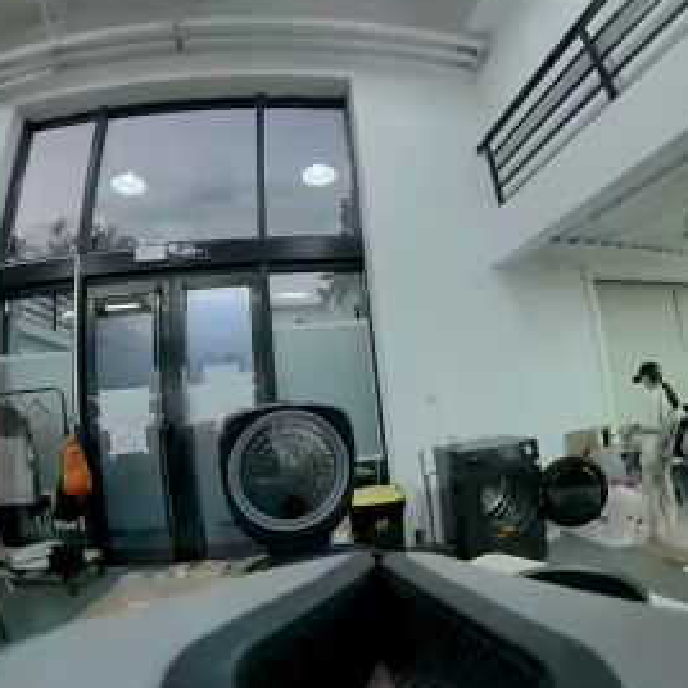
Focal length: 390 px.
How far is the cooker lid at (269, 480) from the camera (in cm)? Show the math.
True size ≈ 24.8 cm
Edge pixels: (222, 480), (352, 480)
Size in the image = 352 - 222 = 130 px
Distance from the camera = focal length * true size / size in the image = 390 * 24.8 / 130 = 74.4 cm
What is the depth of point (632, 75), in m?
1.838
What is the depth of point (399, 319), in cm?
323.0
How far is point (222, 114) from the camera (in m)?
3.399
